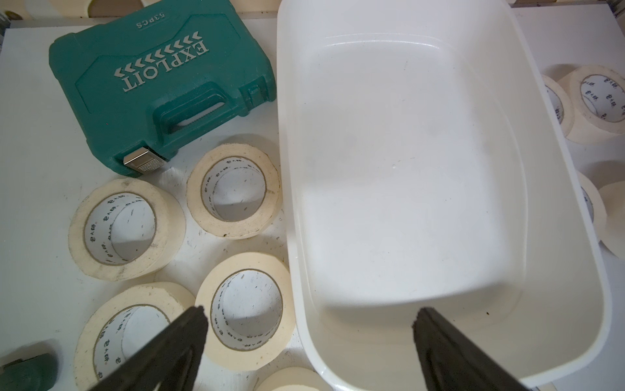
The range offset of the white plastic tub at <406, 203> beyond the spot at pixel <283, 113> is 7.9 cm.
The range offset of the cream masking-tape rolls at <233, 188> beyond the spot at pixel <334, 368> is 11.6 cm.
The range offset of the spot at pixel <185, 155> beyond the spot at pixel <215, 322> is 6.7 cm.
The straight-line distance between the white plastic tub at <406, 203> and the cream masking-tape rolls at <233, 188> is 25.1 cm.
